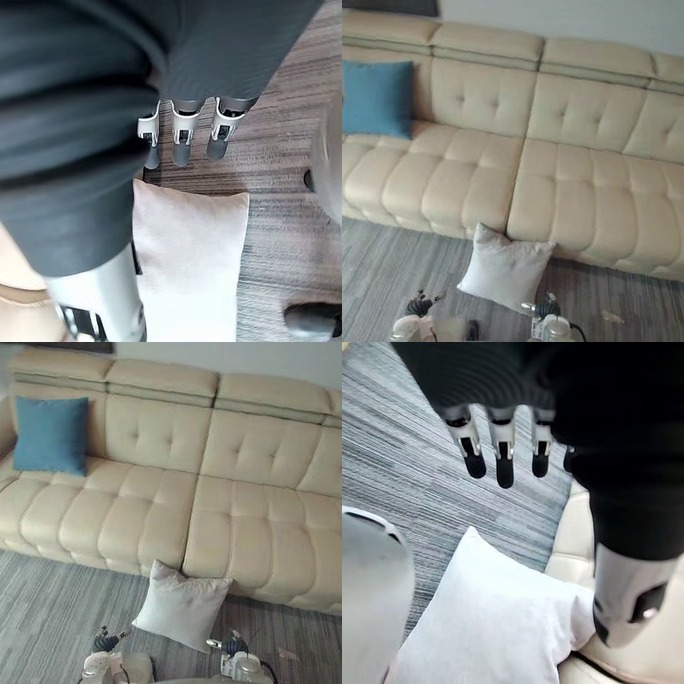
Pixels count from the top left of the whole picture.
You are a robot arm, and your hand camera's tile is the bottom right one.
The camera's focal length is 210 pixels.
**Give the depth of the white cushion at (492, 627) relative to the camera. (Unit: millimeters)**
391mm or so.

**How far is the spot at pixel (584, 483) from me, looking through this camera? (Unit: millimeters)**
Around 71mm.

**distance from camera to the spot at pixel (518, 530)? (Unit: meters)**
Estimated at 0.693m.

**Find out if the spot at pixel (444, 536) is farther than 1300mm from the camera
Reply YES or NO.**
NO

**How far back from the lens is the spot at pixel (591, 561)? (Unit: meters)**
It's roughly 0.500m from the lens.

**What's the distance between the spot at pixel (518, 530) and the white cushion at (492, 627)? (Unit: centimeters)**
It comes to 34.3cm.

